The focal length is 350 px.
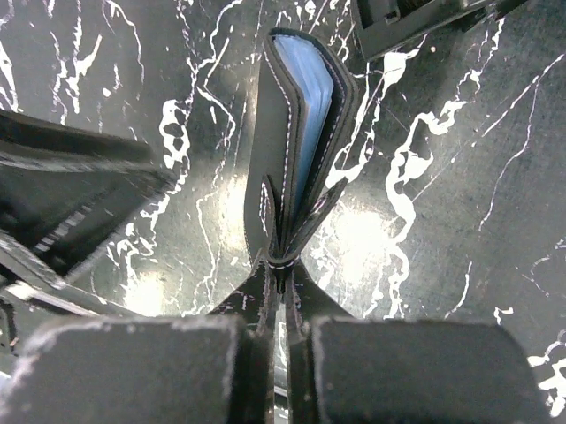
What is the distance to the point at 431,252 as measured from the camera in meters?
0.236

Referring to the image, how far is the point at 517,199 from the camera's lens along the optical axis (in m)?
0.211

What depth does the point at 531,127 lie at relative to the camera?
197mm

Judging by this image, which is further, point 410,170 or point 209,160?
point 209,160

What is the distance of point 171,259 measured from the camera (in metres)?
0.299

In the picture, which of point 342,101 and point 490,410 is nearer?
point 490,410

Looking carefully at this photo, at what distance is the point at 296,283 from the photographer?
0.104 m

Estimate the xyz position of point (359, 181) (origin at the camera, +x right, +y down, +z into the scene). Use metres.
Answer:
(0.049, -0.023, 0.233)

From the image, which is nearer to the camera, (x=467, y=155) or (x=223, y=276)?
(x=467, y=155)

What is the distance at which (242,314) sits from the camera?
8.2 cm

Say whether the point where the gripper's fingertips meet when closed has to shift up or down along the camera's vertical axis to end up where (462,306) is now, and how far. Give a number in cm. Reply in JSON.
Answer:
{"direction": "down", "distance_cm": 4.4}

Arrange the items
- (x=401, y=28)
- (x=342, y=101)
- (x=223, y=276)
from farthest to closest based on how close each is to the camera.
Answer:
1. (x=223, y=276)
2. (x=401, y=28)
3. (x=342, y=101)

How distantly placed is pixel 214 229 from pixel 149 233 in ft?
0.209

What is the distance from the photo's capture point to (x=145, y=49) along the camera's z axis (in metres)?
0.244

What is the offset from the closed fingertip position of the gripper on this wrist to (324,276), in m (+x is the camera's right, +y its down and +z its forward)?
(0.030, 0.026, 0.114)

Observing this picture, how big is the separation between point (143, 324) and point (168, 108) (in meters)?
0.248

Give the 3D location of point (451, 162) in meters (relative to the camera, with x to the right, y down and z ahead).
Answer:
(0.102, -0.033, 0.214)

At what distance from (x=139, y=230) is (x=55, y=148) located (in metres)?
0.116

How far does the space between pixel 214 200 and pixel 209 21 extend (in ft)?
0.407

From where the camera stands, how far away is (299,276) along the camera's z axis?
11.1 cm

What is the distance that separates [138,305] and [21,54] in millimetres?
232

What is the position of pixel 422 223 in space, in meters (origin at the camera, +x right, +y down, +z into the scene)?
(0.091, 0.005, 0.231)

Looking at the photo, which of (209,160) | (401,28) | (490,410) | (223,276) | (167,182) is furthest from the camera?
(223,276)

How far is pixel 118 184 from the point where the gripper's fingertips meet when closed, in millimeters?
98

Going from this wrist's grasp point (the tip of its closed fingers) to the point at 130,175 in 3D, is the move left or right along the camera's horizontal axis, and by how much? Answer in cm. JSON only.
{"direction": "left", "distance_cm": 8.1}

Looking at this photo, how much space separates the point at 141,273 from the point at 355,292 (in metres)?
0.192

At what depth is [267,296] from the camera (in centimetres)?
9.5
